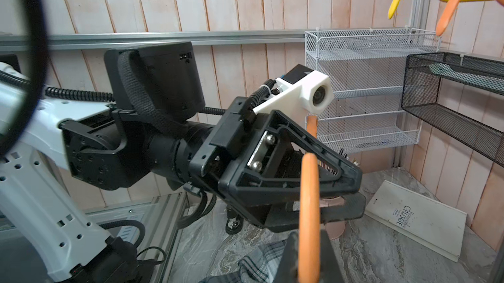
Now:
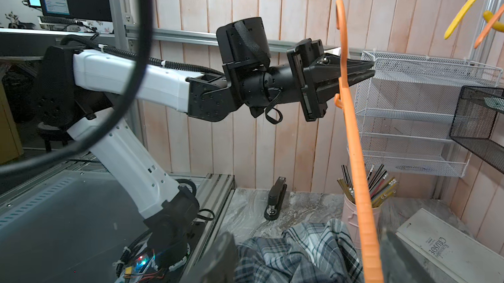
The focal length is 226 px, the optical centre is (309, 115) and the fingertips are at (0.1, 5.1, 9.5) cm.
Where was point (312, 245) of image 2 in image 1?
[272, 276]
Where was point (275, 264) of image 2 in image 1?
out of view
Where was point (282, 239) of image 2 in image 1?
[238, 272]
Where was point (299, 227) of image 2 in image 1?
[257, 252]
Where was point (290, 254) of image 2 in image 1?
out of view
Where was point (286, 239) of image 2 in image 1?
[241, 275]
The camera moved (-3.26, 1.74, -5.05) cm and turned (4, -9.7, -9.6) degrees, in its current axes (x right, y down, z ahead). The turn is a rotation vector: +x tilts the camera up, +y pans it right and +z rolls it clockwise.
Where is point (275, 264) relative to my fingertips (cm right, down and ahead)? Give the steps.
Same point in image 1: out of view, so can't triangulate
Depth ≈ 26.8 cm
Right of the camera ≈ -3.9 cm
Down from the camera ≈ 16.5 cm
Offset = (right, down, depth) − fingertips = (-3.9, 16.5, 26.8) − (0.1, 5.1, 9.5) = (-4.0, 11.4, 17.3) cm
Is that point where the fingertips would close? no
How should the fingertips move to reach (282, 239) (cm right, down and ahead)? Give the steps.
Same point in image 1: (238, 272)
Lens distortion: small
Without the rotation = (238, 272) rotated by (-4, 9.7, 9.6) degrees = (250, 277)
Shift in y = 277 − 239 = 38 px
Pixels from centre = 277 − 115 = 162 px
Depth = (focal length × move down − pixels from centre × move ahead) / shift = (226 × 1.74 − 162 × (-5.05)) / 38 = (393.24 − (-818.1)) / 38 = 1211.34 / 38 = 31.9 cm
Right of the camera ≈ -3.7 cm
Down from the camera ≈ 16.3 cm
Offset = (right, down, depth) − fingertips = (-3.7, 16.3, 31.9) − (0.1, 5.1, 9.5) = (-3.8, 11.2, 22.4) cm
Is that point where the fingertips would close? no
